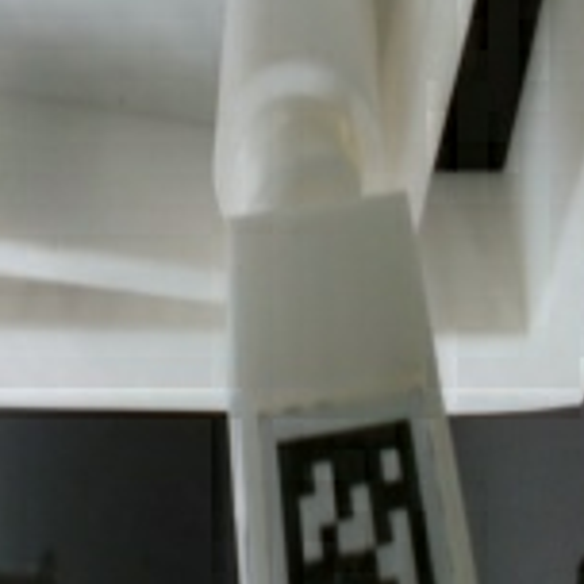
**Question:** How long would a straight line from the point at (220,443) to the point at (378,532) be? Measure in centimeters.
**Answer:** ~15.0 centimeters.

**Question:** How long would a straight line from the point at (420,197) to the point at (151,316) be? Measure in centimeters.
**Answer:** ~6.5 centimeters.

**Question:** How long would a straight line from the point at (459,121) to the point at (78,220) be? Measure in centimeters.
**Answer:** ~9.3 centimeters.

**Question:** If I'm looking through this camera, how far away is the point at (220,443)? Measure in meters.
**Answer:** ~0.231 meters.

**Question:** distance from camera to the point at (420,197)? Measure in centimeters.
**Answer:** ~12.5 centimeters.

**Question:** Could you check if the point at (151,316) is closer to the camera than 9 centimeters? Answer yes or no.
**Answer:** No.

